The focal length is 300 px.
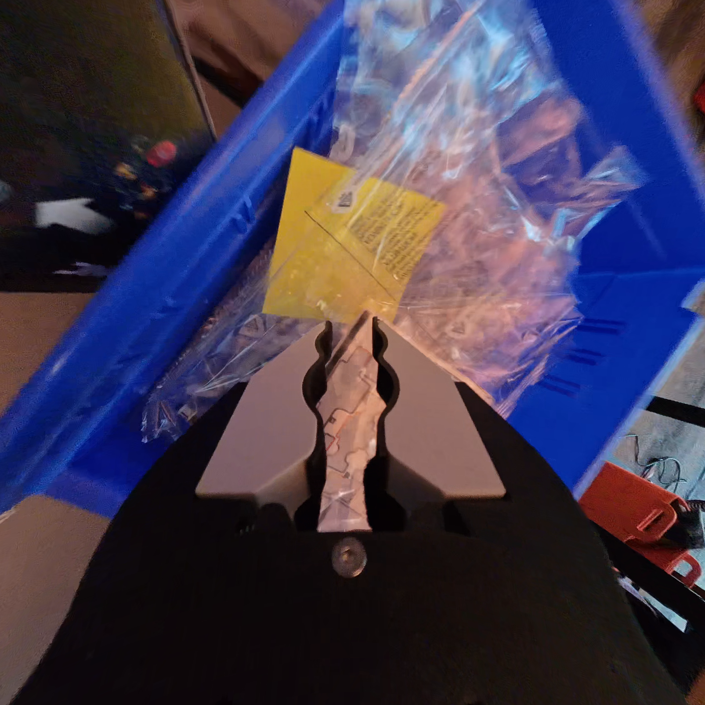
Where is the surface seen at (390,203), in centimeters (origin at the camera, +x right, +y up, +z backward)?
(1.7, 6.7, -13.4)

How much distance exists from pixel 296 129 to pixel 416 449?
4.51 inches

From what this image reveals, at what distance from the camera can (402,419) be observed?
8.1 cm

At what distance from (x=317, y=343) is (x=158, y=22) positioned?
3.34 inches

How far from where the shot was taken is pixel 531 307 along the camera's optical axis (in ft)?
0.55

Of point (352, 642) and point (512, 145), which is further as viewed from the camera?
point (512, 145)

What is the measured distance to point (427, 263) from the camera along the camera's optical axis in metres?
0.15

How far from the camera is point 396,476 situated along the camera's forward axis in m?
0.07

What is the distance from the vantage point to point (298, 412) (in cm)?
8.3

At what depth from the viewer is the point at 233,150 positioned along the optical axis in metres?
0.08

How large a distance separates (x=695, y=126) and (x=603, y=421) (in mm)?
1892

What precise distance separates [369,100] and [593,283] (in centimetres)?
19.3

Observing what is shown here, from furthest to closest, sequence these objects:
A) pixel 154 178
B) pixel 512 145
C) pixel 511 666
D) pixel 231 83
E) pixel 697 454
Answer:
pixel 697 454 > pixel 231 83 > pixel 512 145 > pixel 154 178 > pixel 511 666

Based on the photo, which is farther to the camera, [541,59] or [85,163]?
[541,59]

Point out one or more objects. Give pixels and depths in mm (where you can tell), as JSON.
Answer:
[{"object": "blue plastic bin", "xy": [172, 286], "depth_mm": 104}, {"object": "yellow sheet", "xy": [343, 248], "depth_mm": 139}, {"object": "crumpled clear plastic bag", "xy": [477, 228]}]

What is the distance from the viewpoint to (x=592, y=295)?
0.20 meters

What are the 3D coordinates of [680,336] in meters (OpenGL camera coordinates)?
(0.172, 0.008, -0.155)

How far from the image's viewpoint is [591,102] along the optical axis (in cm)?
13.3
